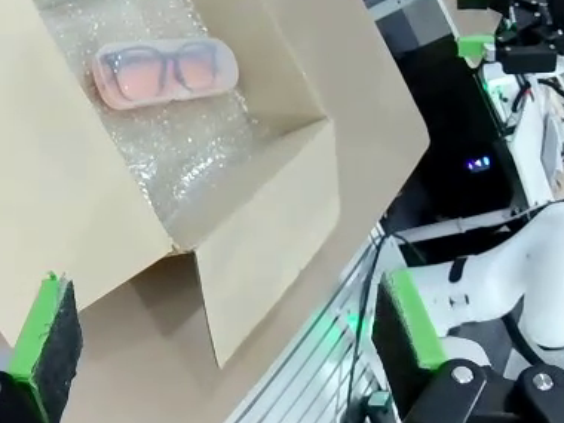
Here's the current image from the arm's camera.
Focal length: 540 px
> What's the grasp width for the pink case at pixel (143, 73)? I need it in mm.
60 mm
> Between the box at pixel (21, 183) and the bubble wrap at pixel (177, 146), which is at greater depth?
the bubble wrap
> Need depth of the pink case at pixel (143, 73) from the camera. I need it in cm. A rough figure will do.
49 cm
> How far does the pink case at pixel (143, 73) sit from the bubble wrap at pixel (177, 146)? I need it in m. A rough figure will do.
0.08 m
